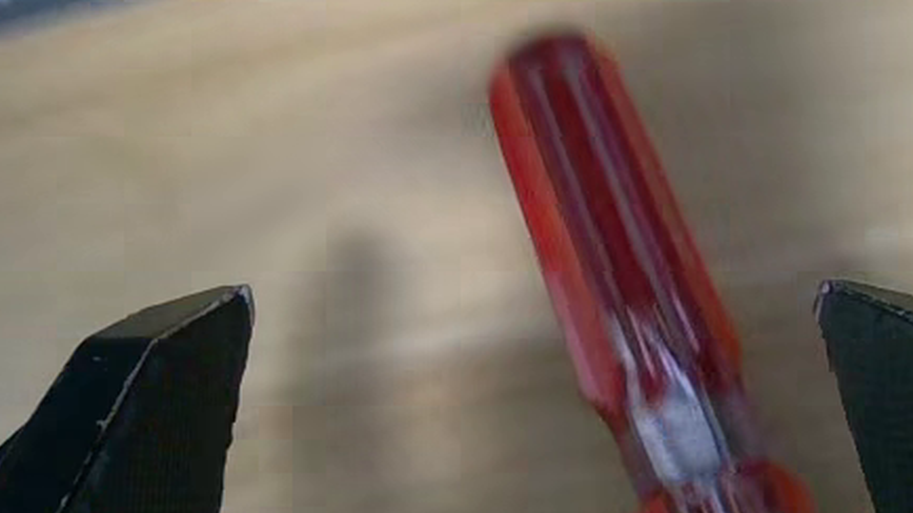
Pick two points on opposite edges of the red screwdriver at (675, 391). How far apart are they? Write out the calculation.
Real size ≈ 2.1 cm
Endpoints: (606, 422), (742, 362)
Size in pixels = sqrt((742 - 606)^2 + (422 - 362)^2) = 149 px
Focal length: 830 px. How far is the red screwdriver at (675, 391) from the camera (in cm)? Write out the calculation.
Distance = focal length * real size / size in pixels = 830 * 2.1 / 149 = 11.7 cm
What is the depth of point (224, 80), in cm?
17.6
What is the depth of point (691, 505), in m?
0.106
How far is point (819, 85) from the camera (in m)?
0.145
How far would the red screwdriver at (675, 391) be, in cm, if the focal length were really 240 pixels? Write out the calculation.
Distance = focal length * real size / size in pixels = 240 * 2.1 / 149 = 3.4 cm
